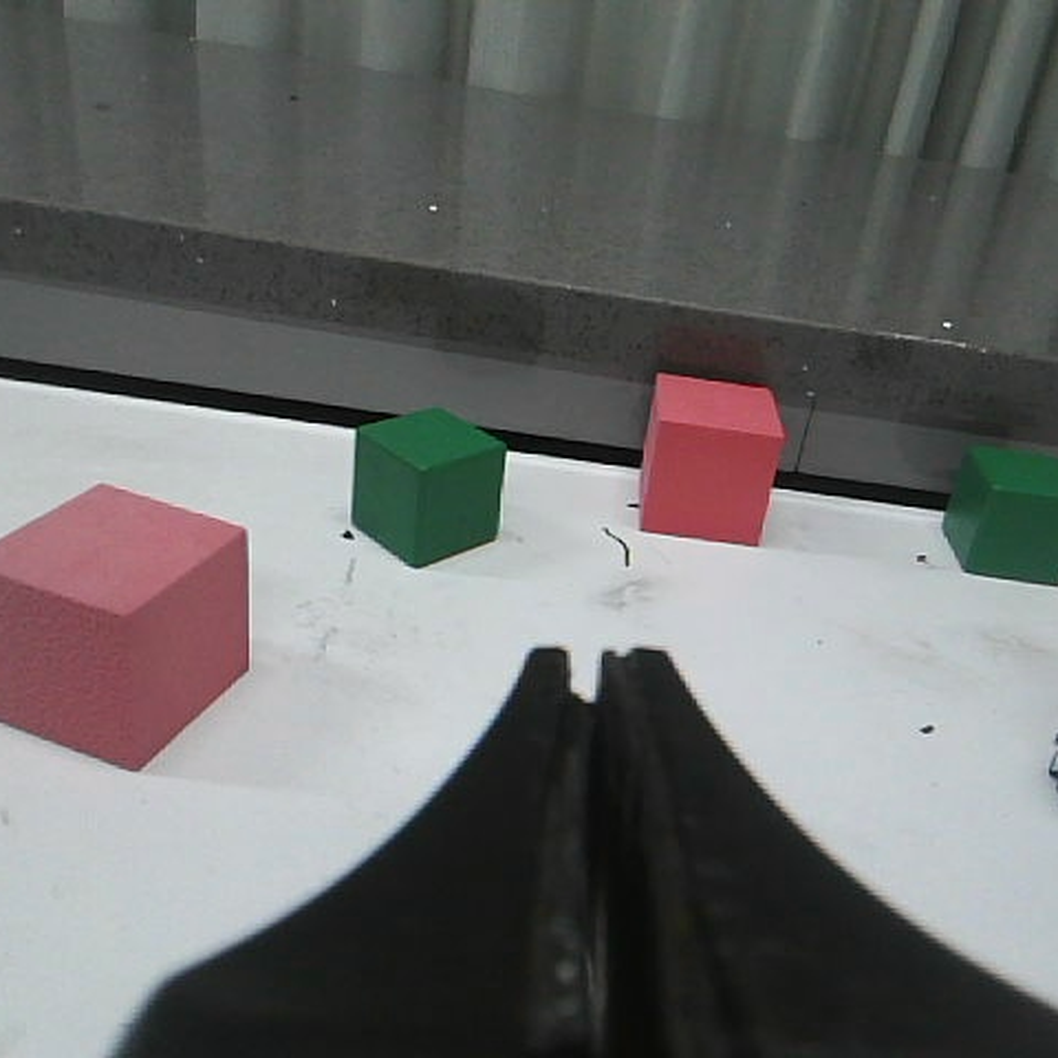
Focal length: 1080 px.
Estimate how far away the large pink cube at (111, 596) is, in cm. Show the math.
Physical span ≈ 8.2 cm
Opposite edges: (65, 743), (143, 497)
Span in pixels = √((143 − 65)² + (743 − 497)²) = 258 px
Depth = focal length × physical span ÷ span in pixels = 1080 × 8.2 ÷ 258 = 34.3 cm
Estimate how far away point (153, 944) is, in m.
0.288
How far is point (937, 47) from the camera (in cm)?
108.1
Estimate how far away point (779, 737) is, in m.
0.405
